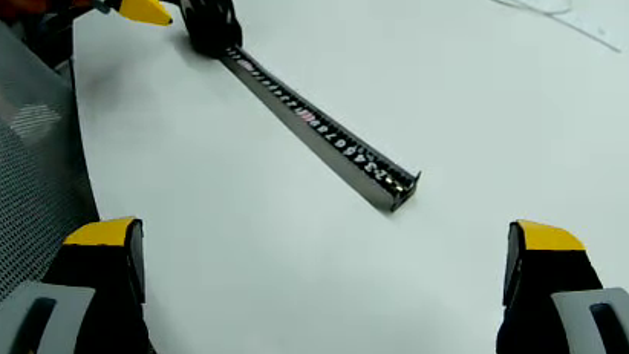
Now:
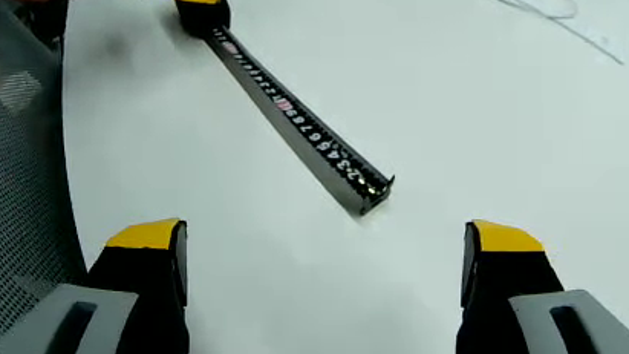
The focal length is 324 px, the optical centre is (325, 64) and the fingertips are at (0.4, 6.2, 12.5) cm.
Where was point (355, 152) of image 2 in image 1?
[380, 154]
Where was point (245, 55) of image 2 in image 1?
[262, 72]
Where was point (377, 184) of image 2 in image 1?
[404, 181]
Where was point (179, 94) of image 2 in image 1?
[198, 111]
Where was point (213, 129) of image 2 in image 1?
[238, 143]
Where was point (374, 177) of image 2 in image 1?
[400, 175]
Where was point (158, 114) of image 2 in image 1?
[178, 130]
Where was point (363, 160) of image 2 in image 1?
[389, 161]
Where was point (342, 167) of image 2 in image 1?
[369, 169]
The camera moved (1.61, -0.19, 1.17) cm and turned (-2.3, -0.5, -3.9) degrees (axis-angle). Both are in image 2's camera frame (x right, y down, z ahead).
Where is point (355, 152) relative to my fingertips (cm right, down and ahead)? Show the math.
In image 1: (380, 154)
Lens distortion: small
Corrected for the turn = (380, 154) rotated by (2.3, 0.5, 3.9) degrees = (377, 144)
Parallax in x = 377 - 355 = 22 px
Pixels from centre = 377 - 325 = 52 px
Depth = (focal length · move right - pixels from centre · move ahead) / parallax = (324 · 1.61 - 52 · 1.17) / 22 = (521.64 - 60.84) / 22 = 460.8 / 22 = 20.9 cm
Right of the camera ≈ 2.0 cm
Down from the camera ≈ 5.9 cm
From the fingertips = (right, down, depth) - fingertips = (2.0, 5.9, 20.9) - (0.4, 6.2, 12.5) = (1.6, -0.3, 8.4) cm
Would closing now pinch that exact spot? no
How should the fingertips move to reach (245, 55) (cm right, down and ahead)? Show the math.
In image 1: (262, 72)
Lens distortion: small
Corrected for the turn = (262, 72) rotated by (2.3, 0.5, 3.9) degrees = (265, 55)
Parallax in x = 265 - 245 = 20 px
Pixels from centre = 265 - 325 = -60 px
Depth = (focal length · move right - pixels from centre · move ahead) / parallax = (324 · 1.61 - (-60) · 1.17) / 20 = (521.64 - (-70.2)) / 20 = 591.84 / 20 = 29.6 cm
Right of the camera = (x - centre x) · depth / focal length = (245 - 325) · 29.6 / 324 = -7.3 cm
Down from the camera = (y - centre y) · depth / focal length = (55 - 64) · 29.6 / 324 = -0.8 cm
From the fingertips = (right, down, depth) - fingertips = (-7.3, -0.8, 29.6) - (0.4, 6.2, 12.5) = (-7.7, -7.0, 17.1) cm
Would closing now pinch that exact spot? no
